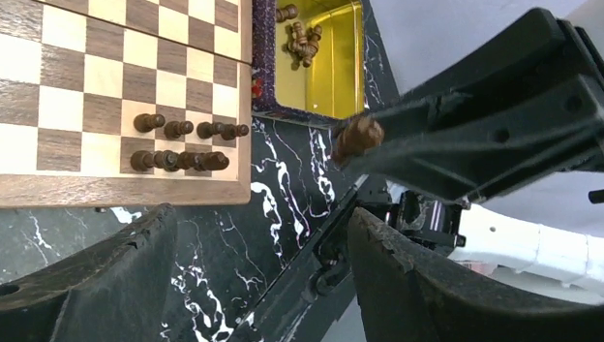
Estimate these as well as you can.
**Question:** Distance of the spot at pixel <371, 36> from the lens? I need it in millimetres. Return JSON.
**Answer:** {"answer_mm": 679}

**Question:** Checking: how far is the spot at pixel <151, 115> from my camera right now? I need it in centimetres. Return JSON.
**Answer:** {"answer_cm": 32.2}

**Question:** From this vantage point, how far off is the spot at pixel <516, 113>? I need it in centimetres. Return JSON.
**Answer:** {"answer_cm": 21.1}

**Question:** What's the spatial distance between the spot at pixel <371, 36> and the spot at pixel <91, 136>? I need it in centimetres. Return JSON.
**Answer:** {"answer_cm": 50.1}

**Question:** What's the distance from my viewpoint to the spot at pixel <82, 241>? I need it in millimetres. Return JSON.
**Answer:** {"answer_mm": 318}

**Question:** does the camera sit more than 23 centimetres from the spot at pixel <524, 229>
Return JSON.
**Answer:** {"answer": true}

